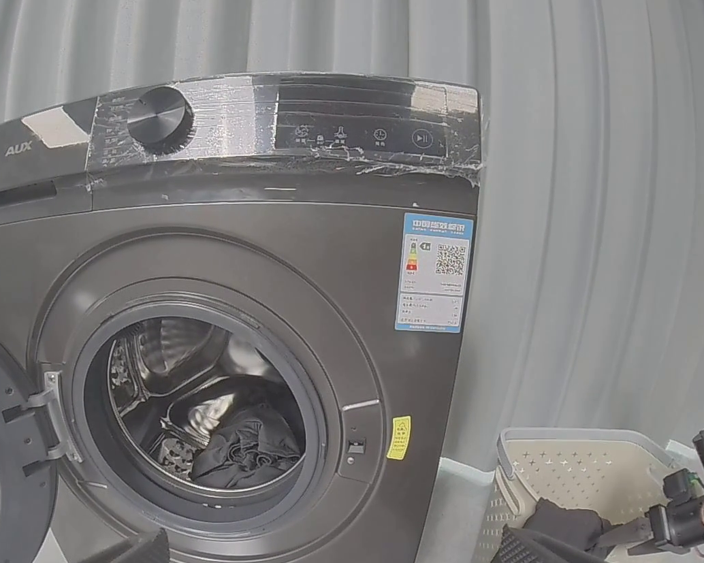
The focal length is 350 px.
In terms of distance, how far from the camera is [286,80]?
0.32 metres

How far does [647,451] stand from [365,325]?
29.43 inches

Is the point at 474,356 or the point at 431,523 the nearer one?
the point at 431,523

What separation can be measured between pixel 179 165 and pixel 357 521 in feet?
1.49

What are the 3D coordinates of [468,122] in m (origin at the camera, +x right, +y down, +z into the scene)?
(0.110, -0.154, 0.326)

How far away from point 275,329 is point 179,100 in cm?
24.2

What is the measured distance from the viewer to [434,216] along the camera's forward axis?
1.105ft

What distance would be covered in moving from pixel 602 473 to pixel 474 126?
79.6 centimetres

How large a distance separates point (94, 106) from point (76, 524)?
582 mm

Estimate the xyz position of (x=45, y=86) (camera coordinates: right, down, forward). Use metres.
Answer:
(-0.829, -0.601, 0.748)

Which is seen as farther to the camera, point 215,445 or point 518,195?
point 518,195

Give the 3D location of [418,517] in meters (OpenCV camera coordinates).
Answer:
(0.090, 0.295, 0.384)

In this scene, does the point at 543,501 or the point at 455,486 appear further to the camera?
the point at 455,486

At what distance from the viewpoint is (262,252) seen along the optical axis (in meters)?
0.34

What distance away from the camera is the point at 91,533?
368 millimetres

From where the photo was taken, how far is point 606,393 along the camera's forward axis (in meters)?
0.98

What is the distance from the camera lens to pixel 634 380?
100.3 centimetres

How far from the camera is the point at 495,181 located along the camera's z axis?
0.94m

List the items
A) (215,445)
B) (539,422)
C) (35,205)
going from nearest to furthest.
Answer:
(35,205) < (215,445) < (539,422)

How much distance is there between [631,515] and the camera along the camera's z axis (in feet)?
1.82

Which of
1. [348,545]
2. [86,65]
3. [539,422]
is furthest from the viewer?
[539,422]

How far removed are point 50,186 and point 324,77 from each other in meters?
0.31

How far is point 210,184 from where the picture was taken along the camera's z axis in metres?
0.32
